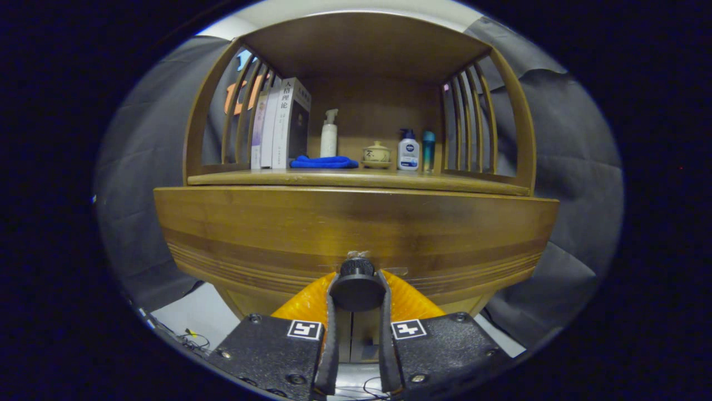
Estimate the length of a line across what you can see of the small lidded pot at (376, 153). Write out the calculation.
Real size: about 6.8 cm
Edges: (363, 154), (390, 155)
Size in pixels = sqrt((390 - 363)^2 + (155 - 154)^2) = 27 px
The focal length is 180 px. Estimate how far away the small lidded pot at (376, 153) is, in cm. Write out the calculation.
Distance = focal length * real size / size in pixels = 180 * 6.8 / 27 = 45.3 cm
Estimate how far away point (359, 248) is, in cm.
15.8
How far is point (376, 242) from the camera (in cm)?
15.8
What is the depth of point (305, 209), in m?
0.148
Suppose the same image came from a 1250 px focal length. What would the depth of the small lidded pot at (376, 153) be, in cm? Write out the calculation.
Distance = focal length * real size / size in pixels = 1250 * 6.8 / 27 = 314.8 cm
